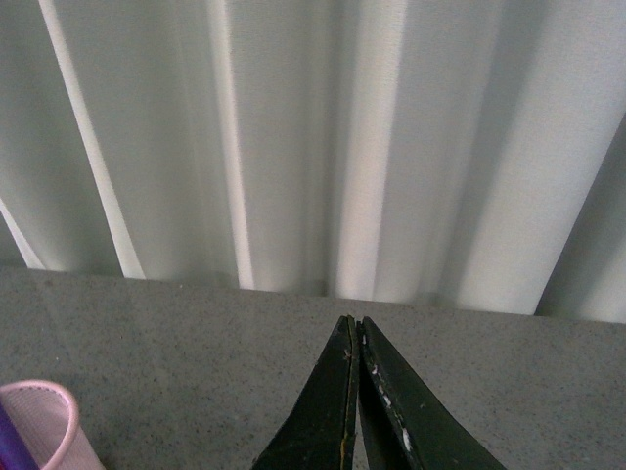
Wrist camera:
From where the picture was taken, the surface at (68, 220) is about 527 millimetres away.
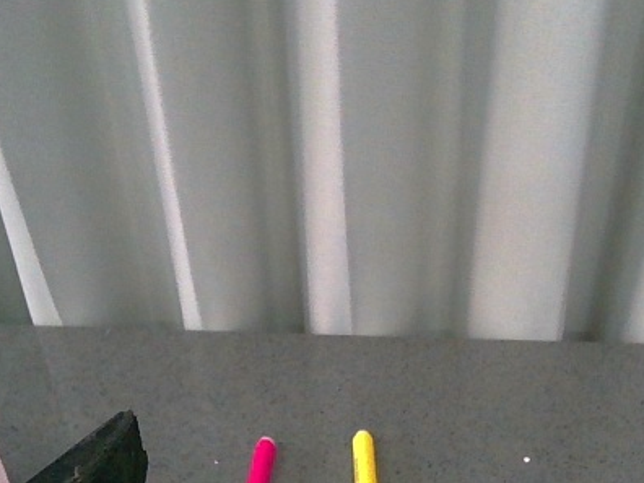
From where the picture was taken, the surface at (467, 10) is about 531 millimetres away.
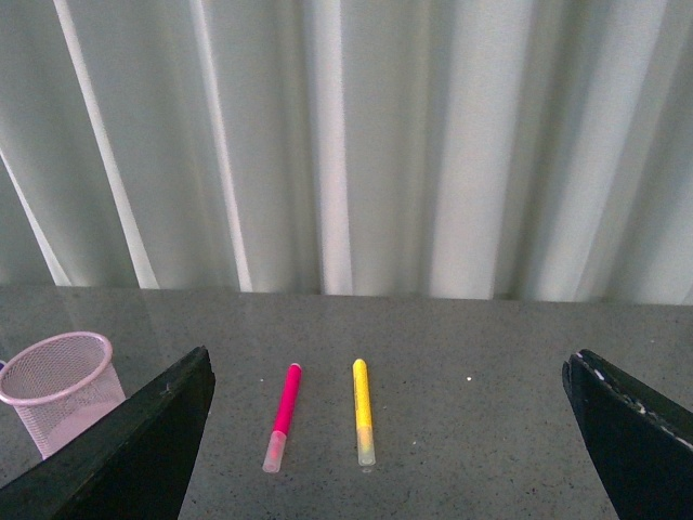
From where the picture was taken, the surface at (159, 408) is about 77 millimetres away.
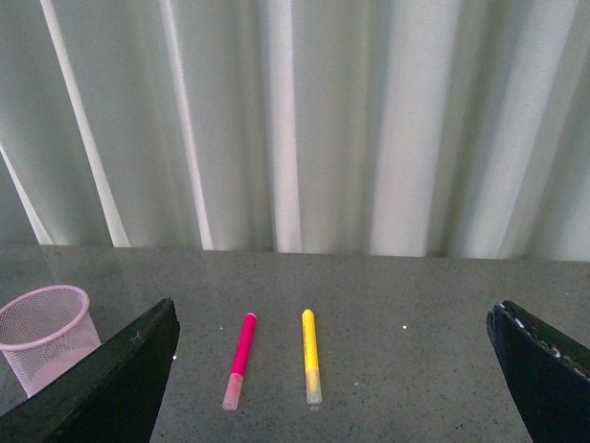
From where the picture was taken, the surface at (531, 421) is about 84 millimetres away.
